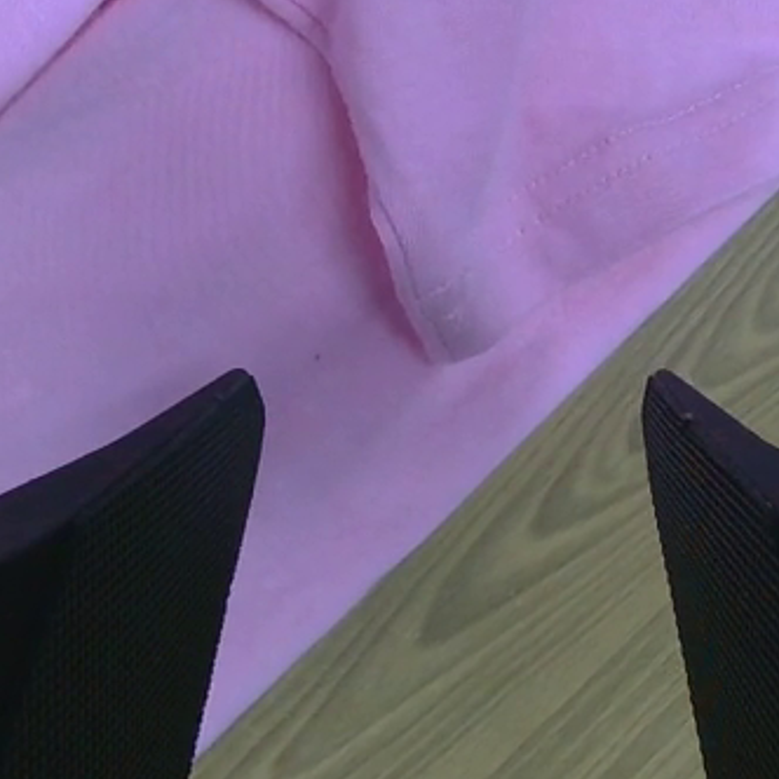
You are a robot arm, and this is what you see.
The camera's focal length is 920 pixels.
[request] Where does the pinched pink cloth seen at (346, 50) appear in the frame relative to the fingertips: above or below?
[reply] above
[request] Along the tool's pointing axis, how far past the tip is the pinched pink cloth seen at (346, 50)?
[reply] 1.9 in
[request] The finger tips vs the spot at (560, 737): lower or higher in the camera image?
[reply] higher
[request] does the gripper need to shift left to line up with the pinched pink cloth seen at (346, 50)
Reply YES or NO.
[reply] YES
